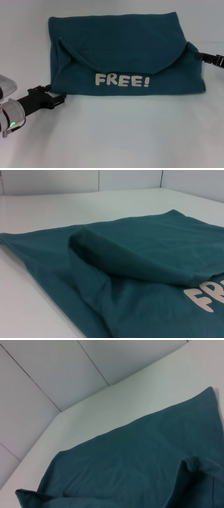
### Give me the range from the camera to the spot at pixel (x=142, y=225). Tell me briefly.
Maybe 57.1 cm.

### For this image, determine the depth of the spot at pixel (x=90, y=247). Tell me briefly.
30.4 cm from the camera.

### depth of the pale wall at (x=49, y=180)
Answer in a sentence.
I'd estimate 84.0 cm.

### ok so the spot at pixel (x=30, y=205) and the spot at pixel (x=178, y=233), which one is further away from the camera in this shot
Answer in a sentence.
It's the spot at pixel (x=30, y=205).

